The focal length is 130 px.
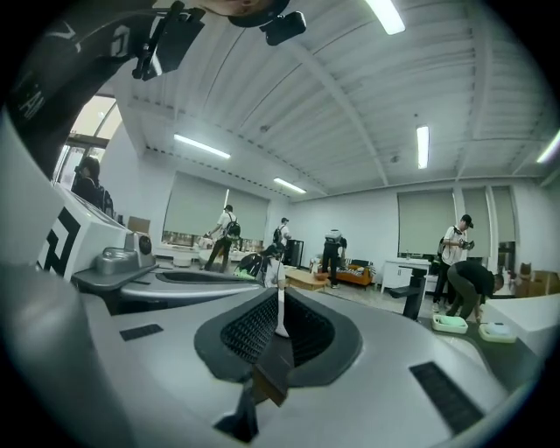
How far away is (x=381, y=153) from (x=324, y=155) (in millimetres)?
1210

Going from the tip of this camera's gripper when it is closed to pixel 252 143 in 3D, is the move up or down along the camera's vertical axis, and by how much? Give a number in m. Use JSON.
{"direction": "up", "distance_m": 1.724}

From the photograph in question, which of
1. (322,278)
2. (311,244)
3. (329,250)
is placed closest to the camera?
(322,278)

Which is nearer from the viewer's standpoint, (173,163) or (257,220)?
(173,163)

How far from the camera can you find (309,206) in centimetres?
497.4

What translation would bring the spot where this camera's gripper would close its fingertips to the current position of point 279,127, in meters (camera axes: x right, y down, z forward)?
(-0.011, -1.720, 1.900)

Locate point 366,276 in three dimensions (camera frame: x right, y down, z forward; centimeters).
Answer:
(195.3, 121.6, 258.9)

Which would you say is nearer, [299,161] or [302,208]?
[299,161]

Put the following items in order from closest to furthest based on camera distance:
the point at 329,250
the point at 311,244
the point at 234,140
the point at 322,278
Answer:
the point at 322,278 < the point at 234,140 < the point at 329,250 < the point at 311,244

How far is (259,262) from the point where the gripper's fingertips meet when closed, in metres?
1.36

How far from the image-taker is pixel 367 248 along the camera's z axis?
323.5 centimetres

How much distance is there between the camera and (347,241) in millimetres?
3688

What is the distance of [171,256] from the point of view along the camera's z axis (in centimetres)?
300.6

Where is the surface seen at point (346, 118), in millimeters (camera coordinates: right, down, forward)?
(1014, -1598, 1582)

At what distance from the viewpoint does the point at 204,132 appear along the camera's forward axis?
82.22 inches

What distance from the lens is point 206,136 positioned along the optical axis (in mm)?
2160

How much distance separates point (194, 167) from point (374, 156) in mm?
4683

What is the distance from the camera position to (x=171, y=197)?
3169mm

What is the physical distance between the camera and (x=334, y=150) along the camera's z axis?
2396 millimetres

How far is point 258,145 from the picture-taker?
256.0cm

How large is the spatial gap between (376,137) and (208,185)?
451.0 cm

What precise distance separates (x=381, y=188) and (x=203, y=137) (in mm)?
4629

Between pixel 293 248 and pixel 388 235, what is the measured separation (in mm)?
2961

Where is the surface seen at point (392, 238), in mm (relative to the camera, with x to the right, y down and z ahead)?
(2886, 402, 2801)

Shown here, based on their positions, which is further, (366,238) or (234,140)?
(366,238)

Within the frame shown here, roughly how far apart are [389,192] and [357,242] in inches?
66.40

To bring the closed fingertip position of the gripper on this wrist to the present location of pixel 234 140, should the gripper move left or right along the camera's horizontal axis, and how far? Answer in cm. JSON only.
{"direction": "left", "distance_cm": 90.6}
